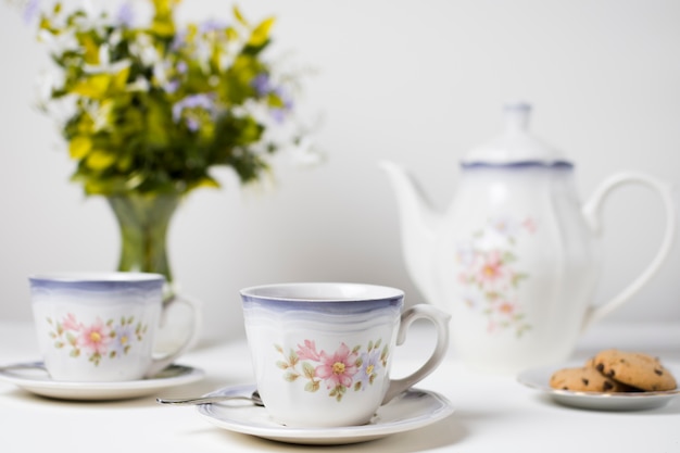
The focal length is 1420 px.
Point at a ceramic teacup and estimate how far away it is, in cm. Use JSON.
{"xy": [331, 350], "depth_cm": 80.2}
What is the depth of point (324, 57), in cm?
145.3
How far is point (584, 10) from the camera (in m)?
1.447
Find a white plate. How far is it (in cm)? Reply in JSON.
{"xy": [378, 425], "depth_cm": 79.5}
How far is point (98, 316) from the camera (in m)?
0.908
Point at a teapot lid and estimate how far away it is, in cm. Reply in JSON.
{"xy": [515, 143], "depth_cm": 108.0}
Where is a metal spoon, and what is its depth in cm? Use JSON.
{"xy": [211, 400], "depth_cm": 84.0}
